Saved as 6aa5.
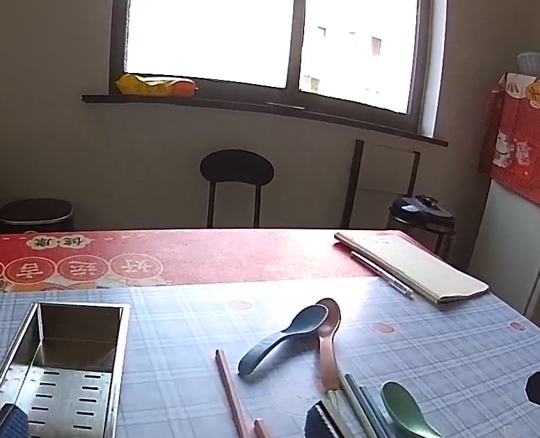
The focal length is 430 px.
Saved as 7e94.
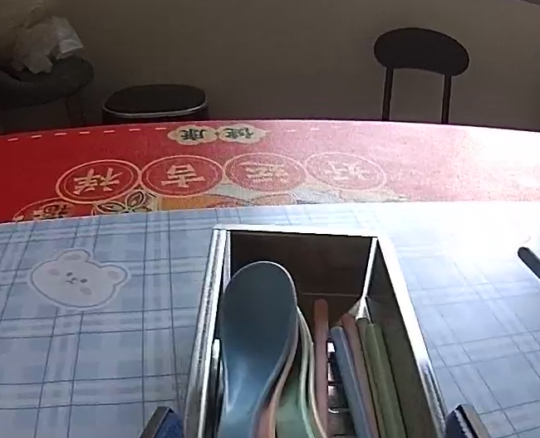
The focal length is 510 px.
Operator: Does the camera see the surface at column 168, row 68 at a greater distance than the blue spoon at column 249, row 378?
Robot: Yes.
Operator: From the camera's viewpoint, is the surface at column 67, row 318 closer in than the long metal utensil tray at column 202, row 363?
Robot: No.
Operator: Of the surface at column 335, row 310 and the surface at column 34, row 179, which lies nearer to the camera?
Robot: The surface at column 335, row 310.
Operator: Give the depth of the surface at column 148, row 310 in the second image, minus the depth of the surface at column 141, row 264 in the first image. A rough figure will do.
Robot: -29 cm.
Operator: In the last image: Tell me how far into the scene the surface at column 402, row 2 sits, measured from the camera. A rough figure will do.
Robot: 122 cm.
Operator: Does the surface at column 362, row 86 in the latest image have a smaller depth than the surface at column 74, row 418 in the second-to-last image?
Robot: No.
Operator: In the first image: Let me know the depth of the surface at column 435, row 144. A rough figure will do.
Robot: 188 cm.
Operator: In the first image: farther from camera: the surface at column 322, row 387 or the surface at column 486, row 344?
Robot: The surface at column 486, row 344.
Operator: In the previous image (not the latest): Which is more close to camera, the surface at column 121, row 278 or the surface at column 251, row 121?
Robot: The surface at column 121, row 278.
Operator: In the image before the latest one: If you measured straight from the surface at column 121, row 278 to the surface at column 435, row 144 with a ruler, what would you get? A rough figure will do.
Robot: 173 cm.
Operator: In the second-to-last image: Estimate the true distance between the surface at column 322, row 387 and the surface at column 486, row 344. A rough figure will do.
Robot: 29 cm.
